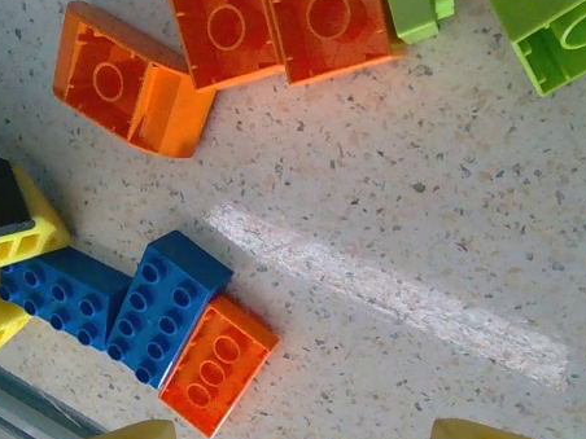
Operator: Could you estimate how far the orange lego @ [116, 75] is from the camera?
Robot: 6.9 inches
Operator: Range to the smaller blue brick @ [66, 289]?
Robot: 8.7 inches
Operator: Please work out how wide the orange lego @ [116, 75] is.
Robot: 1.4 inches
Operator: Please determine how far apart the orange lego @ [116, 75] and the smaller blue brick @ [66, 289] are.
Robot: 3.8 inches
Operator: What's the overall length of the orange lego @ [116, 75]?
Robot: 2.3 inches
